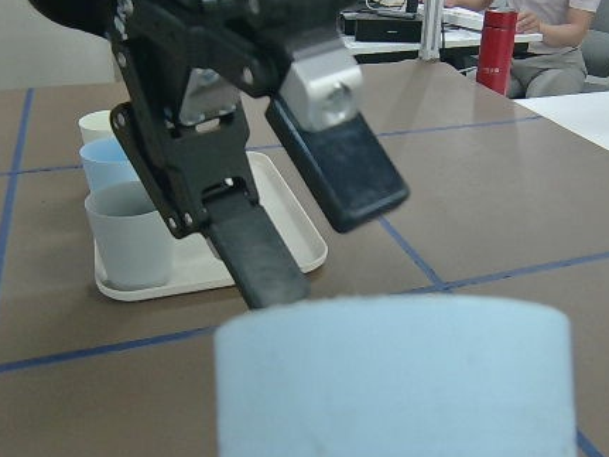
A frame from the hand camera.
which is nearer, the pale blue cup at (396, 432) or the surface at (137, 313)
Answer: pale blue cup at (396, 432)
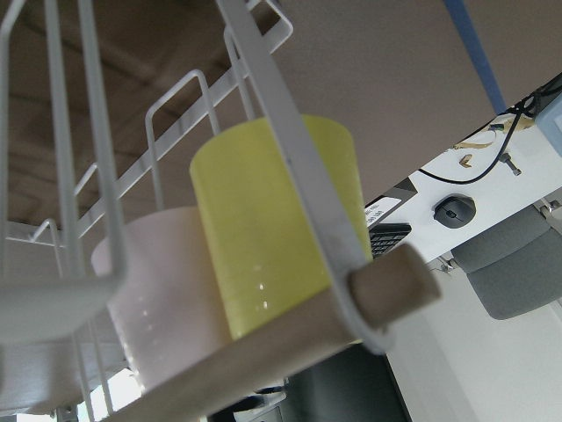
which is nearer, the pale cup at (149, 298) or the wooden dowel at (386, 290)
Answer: wooden dowel
